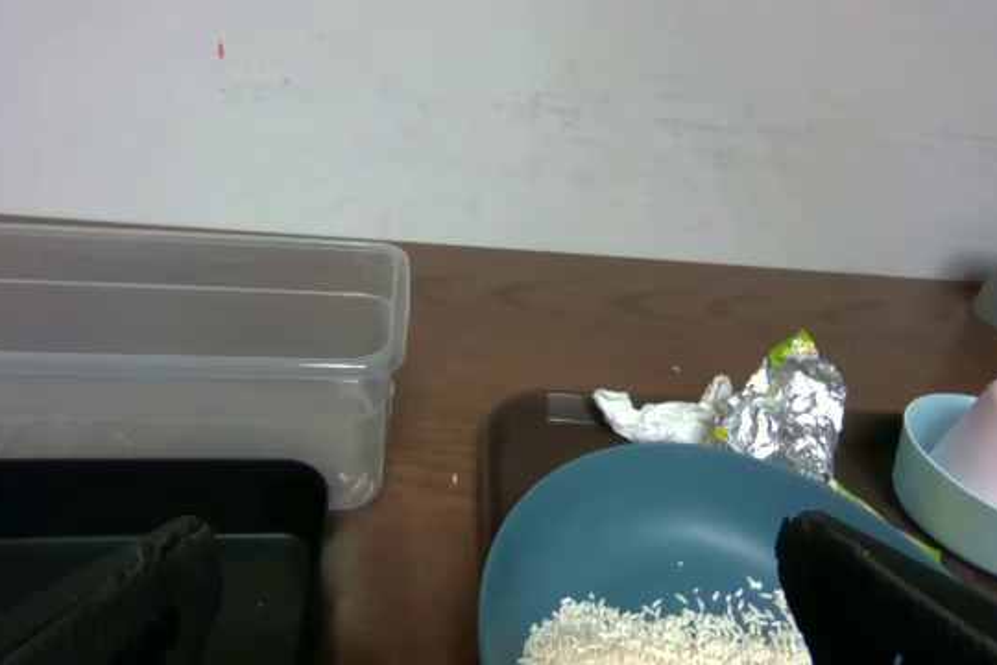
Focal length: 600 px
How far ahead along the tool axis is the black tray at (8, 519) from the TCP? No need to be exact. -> Around 13 centimetres to go.
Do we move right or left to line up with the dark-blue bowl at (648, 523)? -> That's right.
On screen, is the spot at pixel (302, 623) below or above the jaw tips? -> The spot at pixel (302, 623) appears below the jaw tips in the photo.
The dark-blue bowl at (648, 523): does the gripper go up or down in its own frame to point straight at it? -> Move the gripper down.
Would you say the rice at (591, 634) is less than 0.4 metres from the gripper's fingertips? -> Yes
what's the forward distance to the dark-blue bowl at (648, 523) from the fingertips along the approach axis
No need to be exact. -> 16 centimetres in the pointing direction.
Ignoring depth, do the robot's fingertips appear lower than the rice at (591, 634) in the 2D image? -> No.
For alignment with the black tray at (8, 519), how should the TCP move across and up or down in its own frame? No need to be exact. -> Move 22 centimetres left and 12 centimetres down.
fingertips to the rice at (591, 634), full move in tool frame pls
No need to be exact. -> It's 4 centimetres right, 15 centimetres down and 10 centimetres forward in the gripper's frame.
